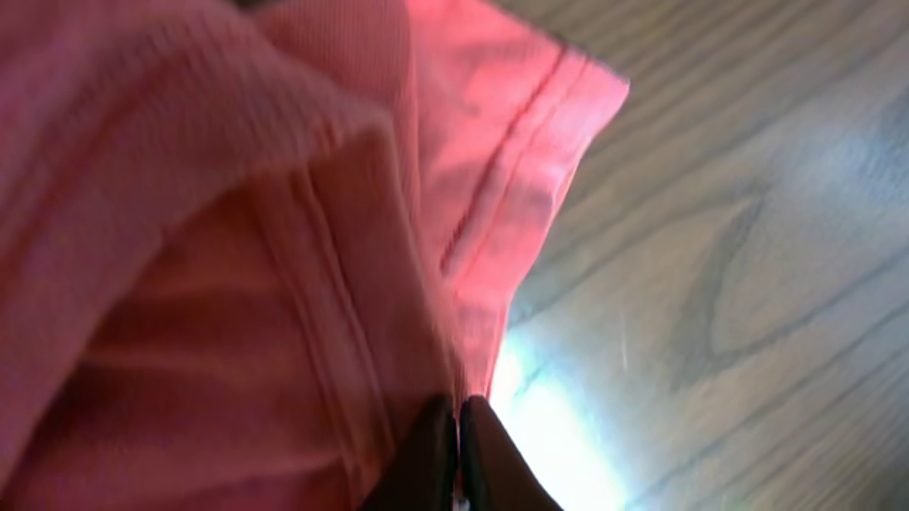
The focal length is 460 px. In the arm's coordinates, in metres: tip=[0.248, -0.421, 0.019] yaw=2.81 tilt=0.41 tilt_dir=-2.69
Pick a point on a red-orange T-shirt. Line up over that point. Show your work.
Red-orange T-shirt: at (215, 284)
Where the gripper would land: (432, 382)
Offset right in the picture ≈ -0.045 m
Offset up in the picture ≈ 0.028 m
Picture right, in the arm's axes = (cos(yaw), sin(yaw)) = (cos(2.81), sin(2.81)) = (-0.946, 0.326)
Picture up, in the arm's axes = (-sin(yaw), cos(yaw)) = (-0.326, -0.946)
Move = offset right · picture right + offset up · picture up = -0.045 · (-0.946, 0.326) + 0.028 · (-0.326, -0.946) = (0.033, -0.041) m
New position = tip + move = (0.248, -0.421) + (0.033, -0.041) = (0.281, -0.462) m
Distance to move = √(0.033² + (-0.041)²) = 0.053 m
Lined up before the move (within 0.02 m)? 0.053 ≥ 0.02, so no
